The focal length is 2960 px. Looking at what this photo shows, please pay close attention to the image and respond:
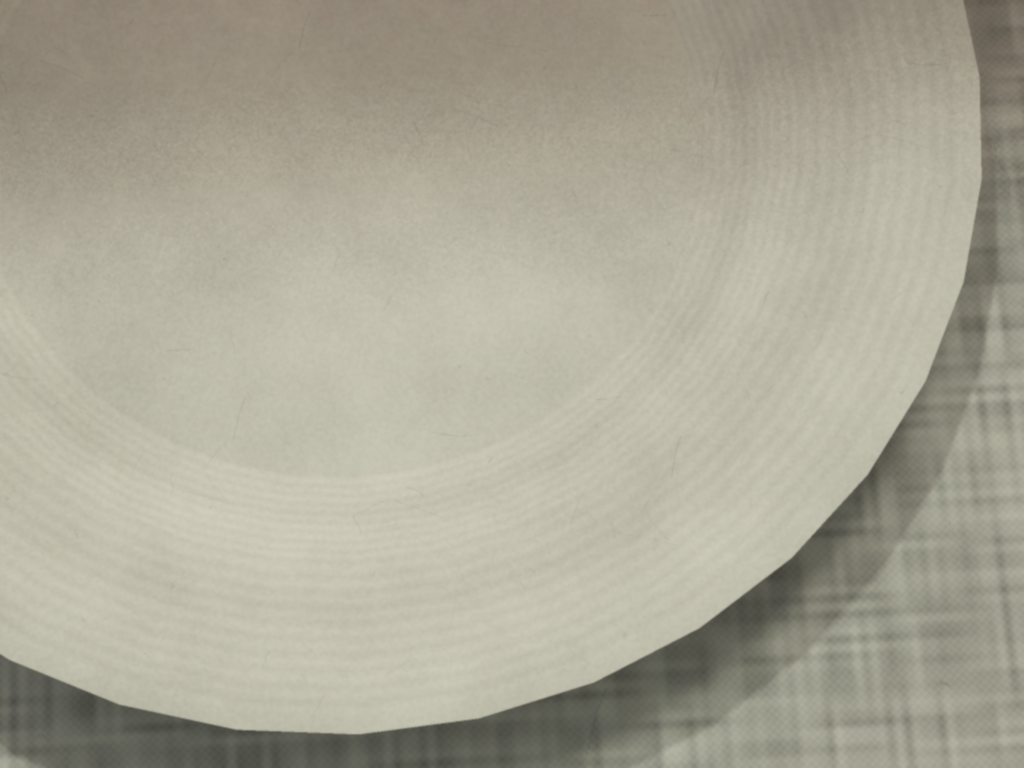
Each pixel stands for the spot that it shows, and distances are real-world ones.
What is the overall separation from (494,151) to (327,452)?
0.062 metres

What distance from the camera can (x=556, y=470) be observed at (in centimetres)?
49.1

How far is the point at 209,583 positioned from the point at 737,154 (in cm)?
11.9

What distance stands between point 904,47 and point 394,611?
0.435 ft

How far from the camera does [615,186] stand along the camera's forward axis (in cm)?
51.3

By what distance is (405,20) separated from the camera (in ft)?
1.719

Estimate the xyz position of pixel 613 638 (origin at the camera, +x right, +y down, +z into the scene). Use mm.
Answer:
(16, 41, 472)

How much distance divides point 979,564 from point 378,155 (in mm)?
125

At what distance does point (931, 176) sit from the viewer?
502mm

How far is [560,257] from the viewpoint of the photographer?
50.8cm

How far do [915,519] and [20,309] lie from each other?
156 mm

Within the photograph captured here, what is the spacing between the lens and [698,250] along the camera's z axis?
0.508m

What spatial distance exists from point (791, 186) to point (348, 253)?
3.02 inches

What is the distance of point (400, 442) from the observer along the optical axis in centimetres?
49.6

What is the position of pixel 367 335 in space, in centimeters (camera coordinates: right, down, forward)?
(-2.5, -0.8, 50.3)

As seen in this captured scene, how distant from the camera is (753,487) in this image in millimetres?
483

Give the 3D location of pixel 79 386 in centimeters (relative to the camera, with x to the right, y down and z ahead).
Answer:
(-7.3, 0.0, 49.9)

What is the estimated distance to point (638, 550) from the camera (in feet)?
1.576
